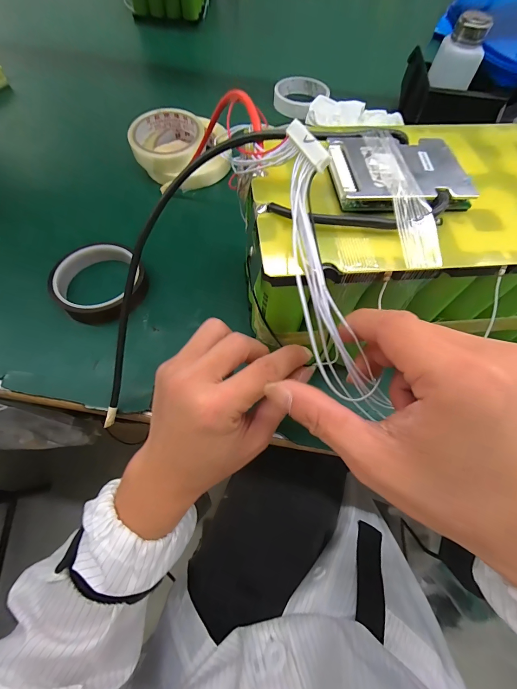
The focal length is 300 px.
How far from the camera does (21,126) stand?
1.415ft

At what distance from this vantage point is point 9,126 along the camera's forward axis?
0.422 meters

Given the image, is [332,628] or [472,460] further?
[332,628]

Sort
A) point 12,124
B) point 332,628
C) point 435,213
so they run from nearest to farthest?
point 435,213, point 332,628, point 12,124

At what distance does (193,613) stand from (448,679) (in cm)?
26.9

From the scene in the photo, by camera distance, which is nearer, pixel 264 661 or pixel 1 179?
pixel 264 661

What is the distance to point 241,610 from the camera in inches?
12.19

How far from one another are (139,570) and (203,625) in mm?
184

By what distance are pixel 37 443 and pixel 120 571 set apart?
454 mm

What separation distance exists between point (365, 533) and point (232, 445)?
0.302m

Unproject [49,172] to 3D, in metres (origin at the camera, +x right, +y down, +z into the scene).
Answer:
(-0.319, -0.263, 0.457)

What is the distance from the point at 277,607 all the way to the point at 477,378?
0.343m

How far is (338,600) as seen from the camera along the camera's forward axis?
0.313 metres

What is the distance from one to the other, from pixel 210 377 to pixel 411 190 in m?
0.161

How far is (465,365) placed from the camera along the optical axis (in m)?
0.108

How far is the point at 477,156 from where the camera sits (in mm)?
212

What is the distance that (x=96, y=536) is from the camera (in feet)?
0.640

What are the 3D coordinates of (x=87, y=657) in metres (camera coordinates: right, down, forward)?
(-0.114, 0.209, 0.200)

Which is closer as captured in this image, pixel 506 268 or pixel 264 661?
pixel 506 268

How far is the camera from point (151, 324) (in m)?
0.307

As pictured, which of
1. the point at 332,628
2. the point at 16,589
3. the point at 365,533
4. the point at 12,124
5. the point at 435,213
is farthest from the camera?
the point at 12,124

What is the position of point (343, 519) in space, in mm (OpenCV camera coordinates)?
(110, 227, 387)

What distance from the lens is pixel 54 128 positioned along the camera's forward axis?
0.458 meters
